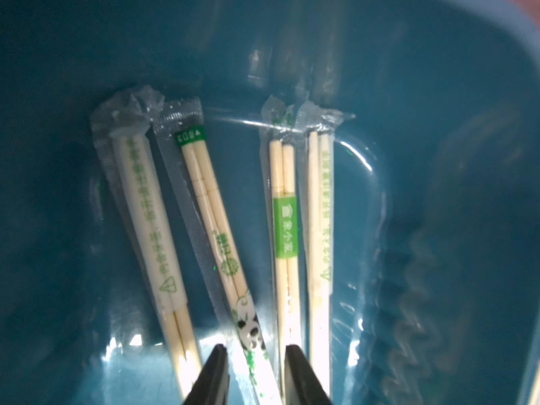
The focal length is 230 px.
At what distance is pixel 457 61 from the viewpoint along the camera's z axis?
0.222ft

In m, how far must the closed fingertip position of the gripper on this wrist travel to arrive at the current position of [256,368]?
0.027

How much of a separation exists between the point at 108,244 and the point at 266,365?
0.094 meters

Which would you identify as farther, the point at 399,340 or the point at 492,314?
the point at 399,340

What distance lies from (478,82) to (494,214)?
0.140ft

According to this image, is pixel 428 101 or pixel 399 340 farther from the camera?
pixel 399 340

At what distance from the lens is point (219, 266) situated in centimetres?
10.4

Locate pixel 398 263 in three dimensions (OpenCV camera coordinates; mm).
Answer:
(65, 29, 119)

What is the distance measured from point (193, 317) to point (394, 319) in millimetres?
102

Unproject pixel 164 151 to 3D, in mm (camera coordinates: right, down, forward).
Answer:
(-47, -21, 98)

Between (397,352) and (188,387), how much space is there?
105 mm

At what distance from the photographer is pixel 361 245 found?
126mm

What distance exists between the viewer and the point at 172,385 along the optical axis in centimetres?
10.6

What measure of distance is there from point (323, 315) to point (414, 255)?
0.052m

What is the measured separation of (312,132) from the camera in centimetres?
11.3

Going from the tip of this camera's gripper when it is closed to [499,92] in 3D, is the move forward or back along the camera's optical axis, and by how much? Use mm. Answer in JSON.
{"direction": "back", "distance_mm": 22}

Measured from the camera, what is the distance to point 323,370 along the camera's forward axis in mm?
120

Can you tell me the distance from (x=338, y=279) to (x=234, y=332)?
6.1 centimetres

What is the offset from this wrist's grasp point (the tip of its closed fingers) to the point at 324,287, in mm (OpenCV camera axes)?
(35, -15, 28)

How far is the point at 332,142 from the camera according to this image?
4.57 inches

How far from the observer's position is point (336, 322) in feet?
0.415

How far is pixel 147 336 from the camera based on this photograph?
10.2cm

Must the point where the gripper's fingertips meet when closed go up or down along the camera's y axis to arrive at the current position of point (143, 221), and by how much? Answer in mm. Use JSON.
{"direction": "up", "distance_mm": 49}

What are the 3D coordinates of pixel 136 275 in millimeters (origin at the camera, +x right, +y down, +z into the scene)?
(-63, 32, 100)

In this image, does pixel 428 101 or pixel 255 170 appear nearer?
pixel 428 101
